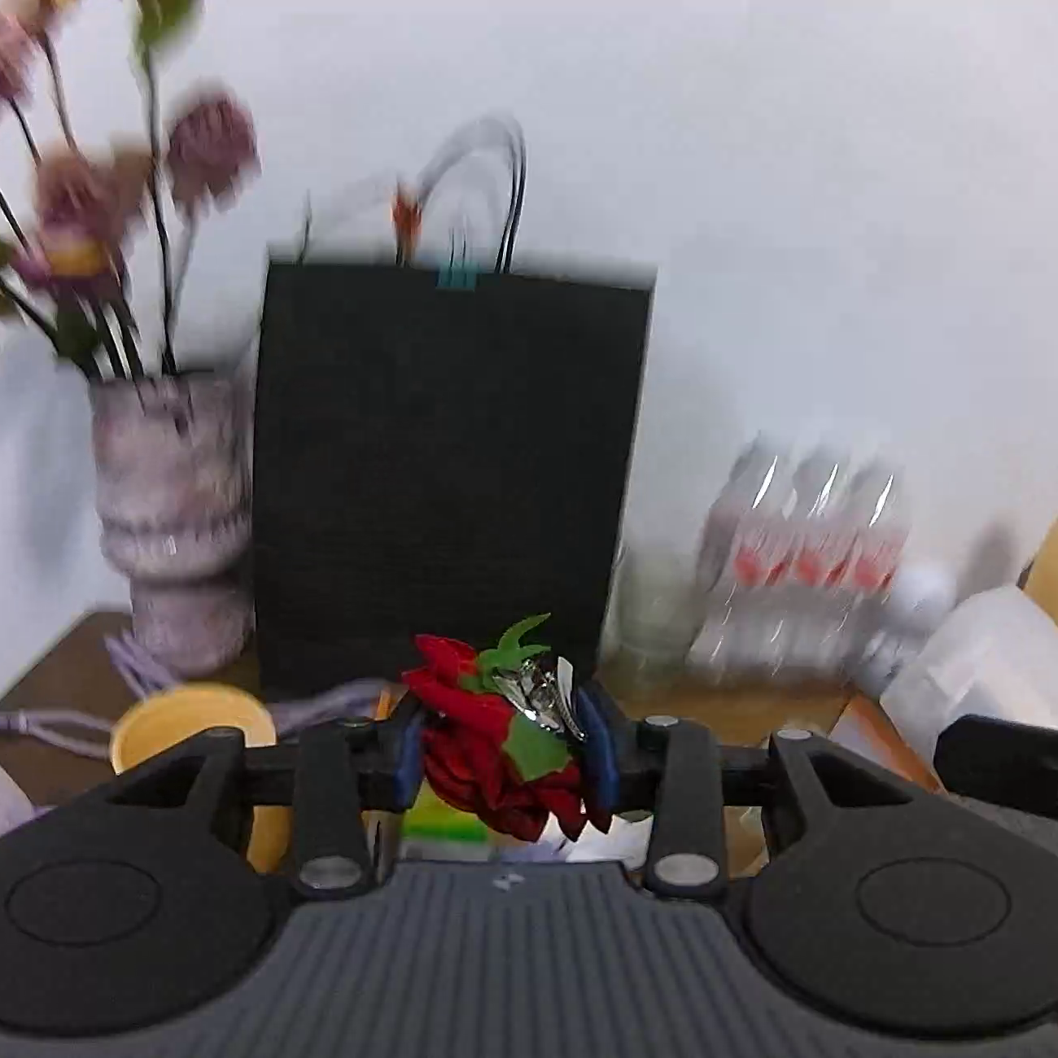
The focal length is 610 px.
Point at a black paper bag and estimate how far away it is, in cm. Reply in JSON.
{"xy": [448, 473], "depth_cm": 38.8}
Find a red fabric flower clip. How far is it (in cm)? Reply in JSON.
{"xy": [507, 750], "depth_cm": 11.7}
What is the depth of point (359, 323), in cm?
35.8
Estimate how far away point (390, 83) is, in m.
0.377
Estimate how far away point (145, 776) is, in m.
0.075
